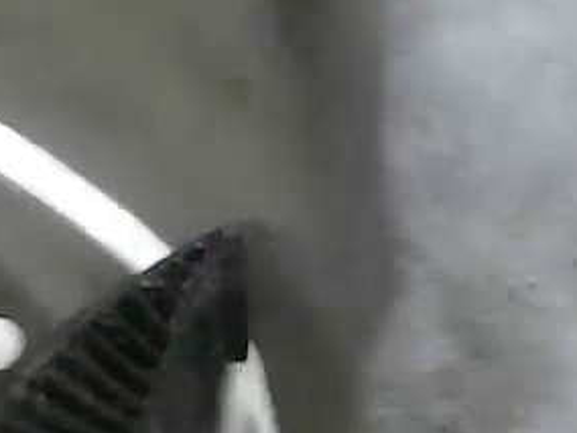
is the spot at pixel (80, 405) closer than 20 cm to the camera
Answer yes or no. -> yes
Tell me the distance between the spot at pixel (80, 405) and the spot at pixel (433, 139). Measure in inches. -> ~3.9 in
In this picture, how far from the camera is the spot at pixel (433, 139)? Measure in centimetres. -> It's about 17.8 cm away.
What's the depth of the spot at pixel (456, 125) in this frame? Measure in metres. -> Somewhere near 0.176 m.
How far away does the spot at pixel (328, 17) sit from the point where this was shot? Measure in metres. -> 0.169 m.
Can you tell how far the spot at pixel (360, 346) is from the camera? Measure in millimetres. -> Maybe 193 mm.
